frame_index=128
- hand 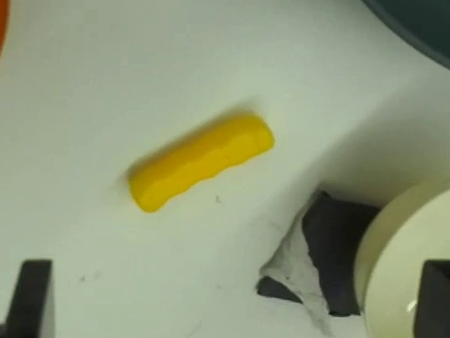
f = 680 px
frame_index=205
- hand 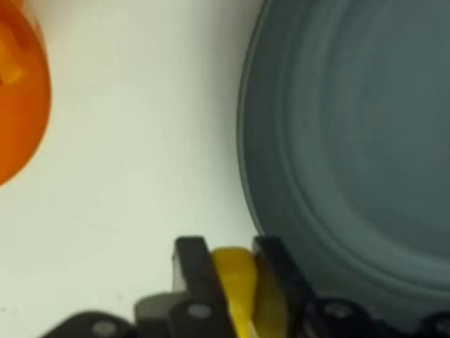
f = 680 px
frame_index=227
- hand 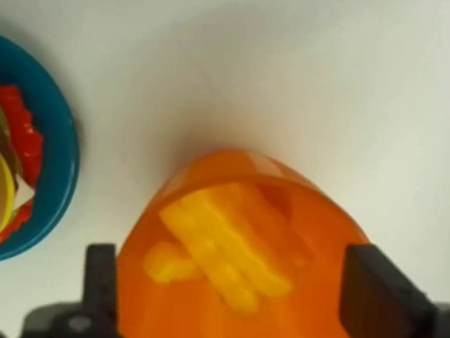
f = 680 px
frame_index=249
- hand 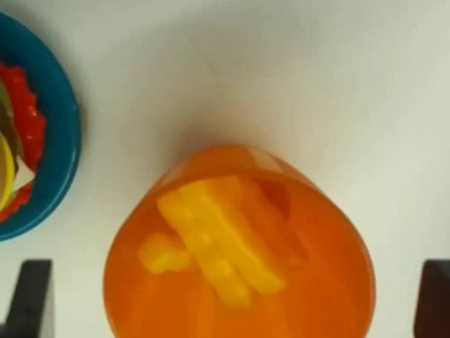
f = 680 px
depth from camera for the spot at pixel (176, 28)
Looking through the camera, the spot at pixel (176, 28) is about 25.4 centimetres away.
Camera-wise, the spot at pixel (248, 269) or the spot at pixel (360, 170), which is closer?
Of the spot at pixel (248, 269) and the spot at pixel (360, 170), the camera is closer to the spot at pixel (248, 269).
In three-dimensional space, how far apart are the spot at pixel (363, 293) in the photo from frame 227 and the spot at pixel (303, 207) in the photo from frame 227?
The actual distance between the spot at pixel (363, 293) in the photo from frame 227 and the spot at pixel (303, 207) in the photo from frame 227 is close to 7.6 centimetres.
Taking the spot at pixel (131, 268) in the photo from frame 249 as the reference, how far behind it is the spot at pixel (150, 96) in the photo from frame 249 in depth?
The depth of the spot at pixel (150, 96) in the photo from frame 249 minus the depth of the spot at pixel (131, 268) in the photo from frame 249 comes out to 4.0 centimetres.
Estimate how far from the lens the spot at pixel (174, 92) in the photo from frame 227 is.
As far as I can tell, the spot at pixel (174, 92) in the photo from frame 227 is 26.1 centimetres from the camera.
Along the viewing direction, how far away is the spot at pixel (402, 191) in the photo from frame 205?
Along the camera's viewing axis, the spot at pixel (402, 191) in the photo from frame 205 is 33.0 centimetres out.
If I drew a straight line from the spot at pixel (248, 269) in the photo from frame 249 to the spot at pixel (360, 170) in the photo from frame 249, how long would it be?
In the real scene, the spot at pixel (248, 269) in the photo from frame 249 and the spot at pixel (360, 170) in the photo from frame 249 are separated by 6.6 centimetres, point to point.
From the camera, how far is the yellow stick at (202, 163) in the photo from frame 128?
Seen from the camera, the yellow stick at (202, 163) in the photo from frame 128 lies at a depth of 24.3 centimetres.
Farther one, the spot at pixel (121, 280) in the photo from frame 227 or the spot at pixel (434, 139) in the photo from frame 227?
Of the pair the spot at pixel (121, 280) in the photo from frame 227 and the spot at pixel (434, 139) in the photo from frame 227, the one farther out is the spot at pixel (434, 139) in the photo from frame 227.
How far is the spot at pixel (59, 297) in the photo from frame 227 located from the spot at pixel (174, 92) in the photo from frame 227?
The direct distance between the spot at pixel (59, 297) in the photo from frame 227 and the spot at pixel (174, 92) in the photo from frame 227 works out to 10.3 centimetres.
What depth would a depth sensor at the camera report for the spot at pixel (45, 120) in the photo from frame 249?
The z-distance from the camera to the spot at pixel (45, 120) in the photo from frame 249 is 25.1 centimetres.
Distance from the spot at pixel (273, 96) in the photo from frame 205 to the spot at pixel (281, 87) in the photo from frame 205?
The spot at pixel (281, 87) in the photo from frame 205 and the spot at pixel (273, 96) in the photo from frame 205 are 0.5 centimetres apart.
